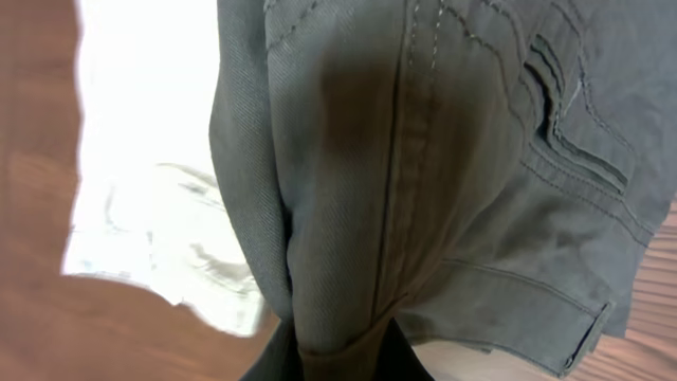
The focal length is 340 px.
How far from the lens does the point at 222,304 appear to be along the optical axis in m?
0.281

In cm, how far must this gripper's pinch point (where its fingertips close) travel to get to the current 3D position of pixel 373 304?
3.0

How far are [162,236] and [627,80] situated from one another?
1.191ft

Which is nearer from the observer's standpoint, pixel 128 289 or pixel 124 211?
pixel 124 211

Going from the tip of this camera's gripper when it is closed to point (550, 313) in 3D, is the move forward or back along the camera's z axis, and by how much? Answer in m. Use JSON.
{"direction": "forward", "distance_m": 0.115}

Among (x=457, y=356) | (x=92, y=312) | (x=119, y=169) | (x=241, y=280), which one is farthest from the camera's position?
(x=92, y=312)

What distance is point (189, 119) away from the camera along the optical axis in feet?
0.927

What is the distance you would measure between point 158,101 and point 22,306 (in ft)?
1.303

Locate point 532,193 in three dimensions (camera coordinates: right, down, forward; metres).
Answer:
(0.121, 0.001, 0.214)

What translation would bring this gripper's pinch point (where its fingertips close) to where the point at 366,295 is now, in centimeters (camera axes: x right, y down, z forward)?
(0.6, -1.3, -2.8)

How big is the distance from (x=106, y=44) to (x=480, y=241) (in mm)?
354

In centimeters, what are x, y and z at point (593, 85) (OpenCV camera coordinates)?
(15.1, -6.3, 20.2)

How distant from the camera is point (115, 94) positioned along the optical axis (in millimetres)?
312

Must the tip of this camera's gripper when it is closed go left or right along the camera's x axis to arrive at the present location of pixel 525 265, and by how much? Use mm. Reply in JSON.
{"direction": "right", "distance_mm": 117}

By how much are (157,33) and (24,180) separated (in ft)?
1.064

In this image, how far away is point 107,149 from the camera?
323 mm

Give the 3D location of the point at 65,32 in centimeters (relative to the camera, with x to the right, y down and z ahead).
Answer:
(-32.3, -18.7, 39.9)

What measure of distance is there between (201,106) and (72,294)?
32.9 centimetres

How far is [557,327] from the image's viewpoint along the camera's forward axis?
210 millimetres

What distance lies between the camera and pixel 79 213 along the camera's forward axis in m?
0.337

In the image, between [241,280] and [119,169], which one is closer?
[241,280]

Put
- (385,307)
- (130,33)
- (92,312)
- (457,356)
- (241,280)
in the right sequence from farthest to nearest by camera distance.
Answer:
1. (92,312)
2. (130,33)
3. (241,280)
4. (457,356)
5. (385,307)

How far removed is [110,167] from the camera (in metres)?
0.324

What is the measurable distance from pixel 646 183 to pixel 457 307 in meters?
0.135

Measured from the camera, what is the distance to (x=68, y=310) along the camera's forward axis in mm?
427

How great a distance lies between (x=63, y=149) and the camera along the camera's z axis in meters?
0.411

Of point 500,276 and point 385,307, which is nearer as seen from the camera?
point 385,307
